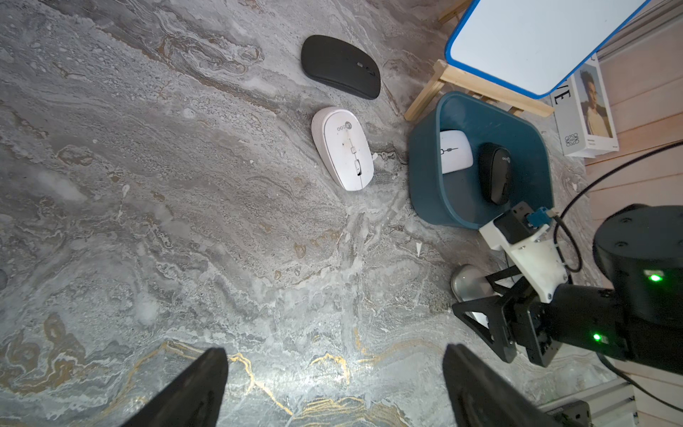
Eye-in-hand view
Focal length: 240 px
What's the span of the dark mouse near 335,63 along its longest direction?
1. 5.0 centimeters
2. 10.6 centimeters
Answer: 2
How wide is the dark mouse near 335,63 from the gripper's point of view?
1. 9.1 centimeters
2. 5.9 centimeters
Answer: 2
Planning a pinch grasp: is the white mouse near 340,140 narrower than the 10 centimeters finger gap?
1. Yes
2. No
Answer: 1
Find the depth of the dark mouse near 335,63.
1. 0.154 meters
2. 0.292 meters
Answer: 2
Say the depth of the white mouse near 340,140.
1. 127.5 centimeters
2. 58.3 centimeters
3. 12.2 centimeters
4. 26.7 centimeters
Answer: 4
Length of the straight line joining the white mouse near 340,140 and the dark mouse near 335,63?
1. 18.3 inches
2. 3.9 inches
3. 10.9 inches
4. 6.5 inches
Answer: 2
